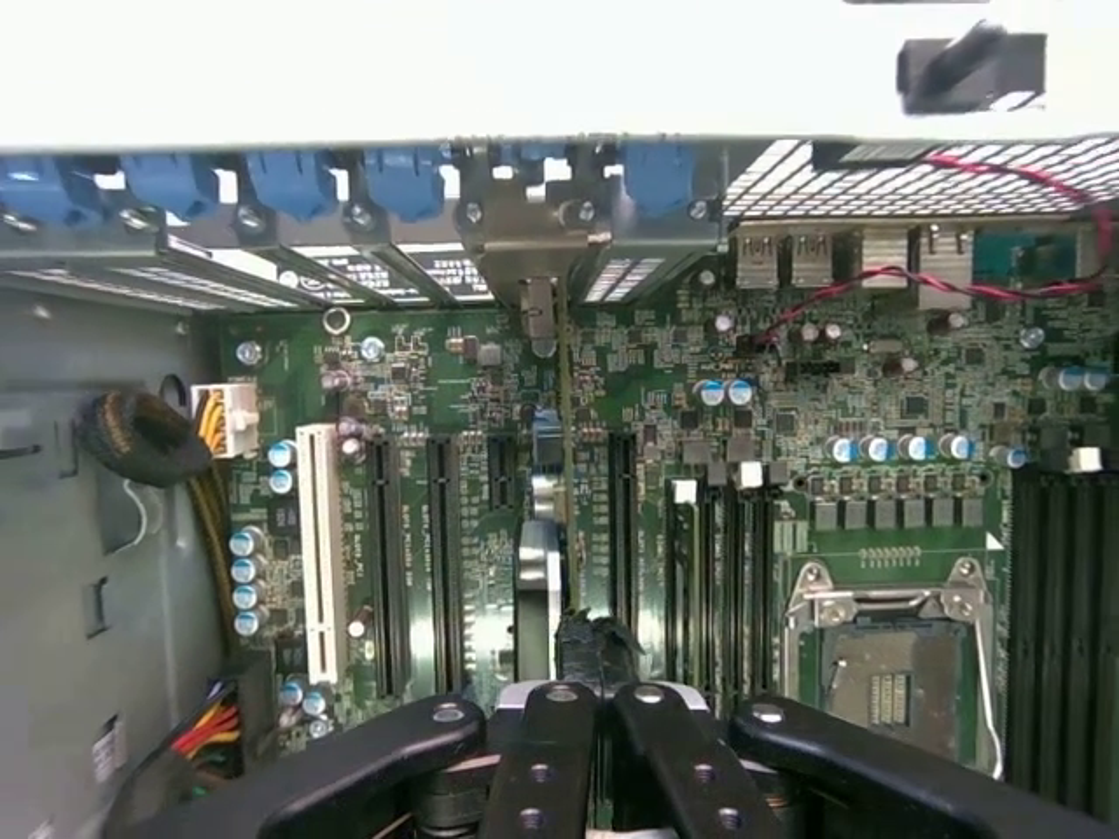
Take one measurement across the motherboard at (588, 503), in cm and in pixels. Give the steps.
True size ≈ 27.5 cm
Edges: (231, 491), (1012, 518)
Size in the image = √((1012 - 231)² + (518 - 491)²) = 781 px
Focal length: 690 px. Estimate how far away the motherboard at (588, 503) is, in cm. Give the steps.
Depth = focal length × true size / size in the image = 690 × 27.5 / 781 = 24.3 cm
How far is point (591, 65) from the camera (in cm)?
8.3
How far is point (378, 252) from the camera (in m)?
0.134
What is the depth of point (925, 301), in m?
0.207
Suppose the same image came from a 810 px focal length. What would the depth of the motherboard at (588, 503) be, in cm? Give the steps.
Depth = focal length × true size / size in the image = 810 × 27.5 / 781 = 28.5 cm
